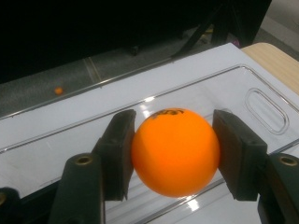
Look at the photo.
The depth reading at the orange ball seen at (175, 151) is 74 millimeters.
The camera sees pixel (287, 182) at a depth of 55 millimeters.
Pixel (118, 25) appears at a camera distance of 1095 millimeters.
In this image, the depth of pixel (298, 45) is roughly 1464 millimeters.
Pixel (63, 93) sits 1222 millimeters from the camera.
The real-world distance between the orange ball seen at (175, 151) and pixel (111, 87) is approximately 249 millimeters.
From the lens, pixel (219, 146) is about 85 millimeters away.
